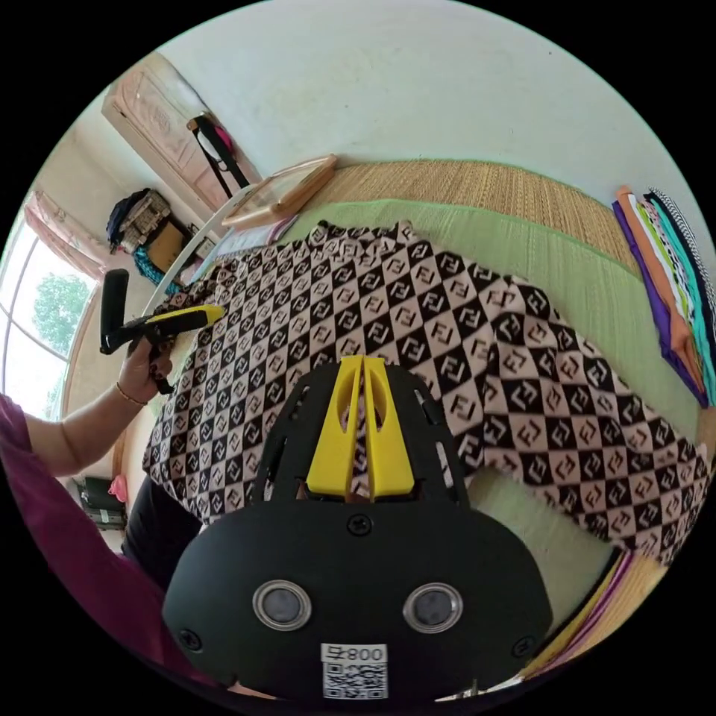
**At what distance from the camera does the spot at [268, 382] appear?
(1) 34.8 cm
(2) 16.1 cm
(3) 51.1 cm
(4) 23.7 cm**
1

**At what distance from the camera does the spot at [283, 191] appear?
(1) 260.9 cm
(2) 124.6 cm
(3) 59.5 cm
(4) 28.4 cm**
3

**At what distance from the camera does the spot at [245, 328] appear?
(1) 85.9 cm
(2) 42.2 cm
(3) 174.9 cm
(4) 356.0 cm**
2

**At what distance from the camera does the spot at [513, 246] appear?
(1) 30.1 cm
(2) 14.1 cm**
1

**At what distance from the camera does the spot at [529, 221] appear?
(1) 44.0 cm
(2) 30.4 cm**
2

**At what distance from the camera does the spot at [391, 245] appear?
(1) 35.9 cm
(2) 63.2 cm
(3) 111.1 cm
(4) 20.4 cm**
1

